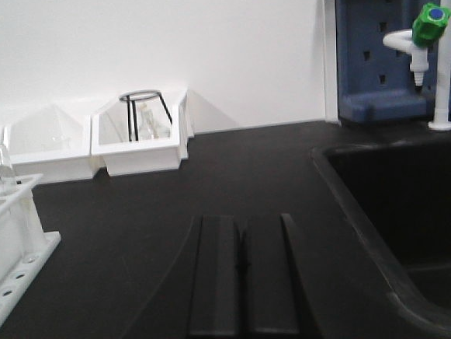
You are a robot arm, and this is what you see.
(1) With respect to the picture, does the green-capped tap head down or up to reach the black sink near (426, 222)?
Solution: Down
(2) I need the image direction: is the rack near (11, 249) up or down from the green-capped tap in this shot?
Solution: Down
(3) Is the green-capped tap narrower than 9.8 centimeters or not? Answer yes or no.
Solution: Yes
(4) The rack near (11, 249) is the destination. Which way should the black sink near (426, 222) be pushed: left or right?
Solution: Left
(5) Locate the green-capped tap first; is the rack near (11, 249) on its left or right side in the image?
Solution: Left
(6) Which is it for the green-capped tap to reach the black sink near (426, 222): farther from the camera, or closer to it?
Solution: Farther
